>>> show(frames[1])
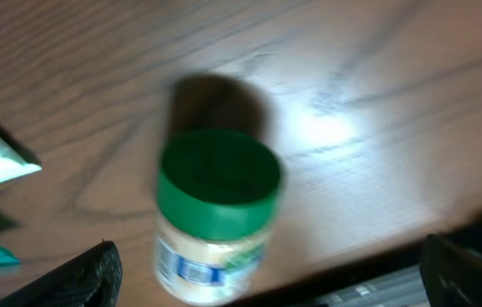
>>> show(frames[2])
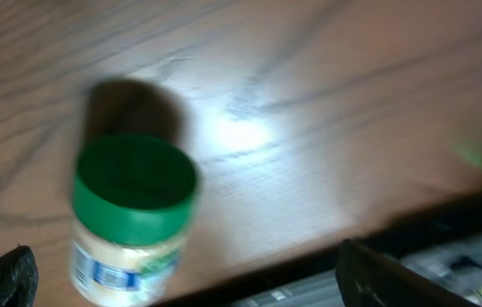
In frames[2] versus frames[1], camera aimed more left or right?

Right.

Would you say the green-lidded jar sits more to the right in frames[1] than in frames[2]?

Yes.

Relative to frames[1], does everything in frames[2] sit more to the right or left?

Left.

